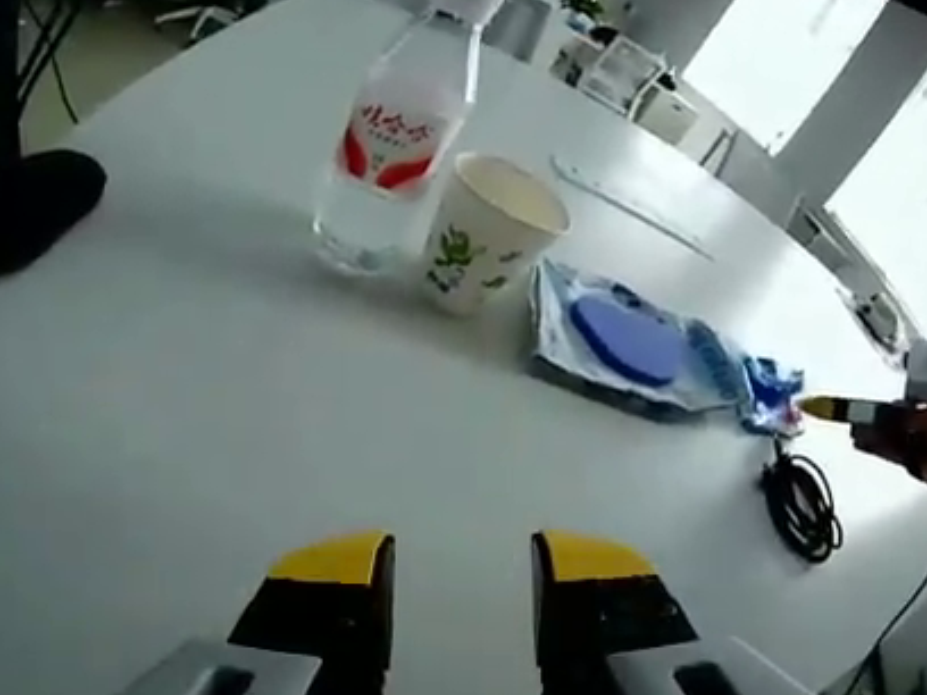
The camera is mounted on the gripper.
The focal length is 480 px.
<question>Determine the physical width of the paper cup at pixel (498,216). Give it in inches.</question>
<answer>2.4 inches</answer>
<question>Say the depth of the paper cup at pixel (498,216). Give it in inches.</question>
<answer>9.3 inches</answer>
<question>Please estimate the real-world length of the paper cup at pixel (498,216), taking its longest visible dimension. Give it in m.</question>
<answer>0.095 metres</answer>
